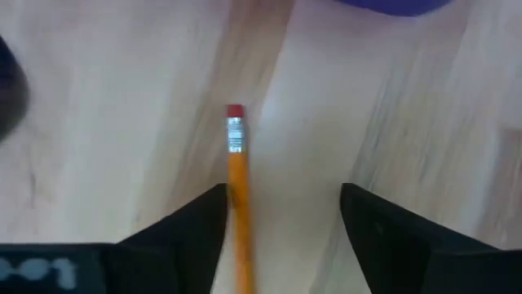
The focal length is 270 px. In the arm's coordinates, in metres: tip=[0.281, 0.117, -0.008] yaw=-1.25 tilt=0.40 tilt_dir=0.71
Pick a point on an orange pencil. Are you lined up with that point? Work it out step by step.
Orange pencil: at (238, 158)
Spot straight below the gripper: (287, 195)
Gap right in the image ≈ -0.019 m
Gap up in the image ≈ 0.015 m
Image right, in the arm's axes = (cos(yaw), sin(yaw)) = (cos(-1.25), sin(-1.25)) = (0.315, -0.949)
Image up, in the arm's axes = (-sin(yaw), cos(yaw)) = (0.949, 0.315)
Move = gap right · image right + gap up · image up = -0.019 · (0.315, -0.949) + 0.015 · (0.949, 0.315) = (0.008, 0.023) m
New position = tip + move = (0.281, 0.117) + (0.008, 0.023) = (0.289, 0.140) m
Distance to move = √(0.008² + 0.023²) = 0.024 m
Lined up (within 0.02 m)? 0.024 ≥ 0.02, so no
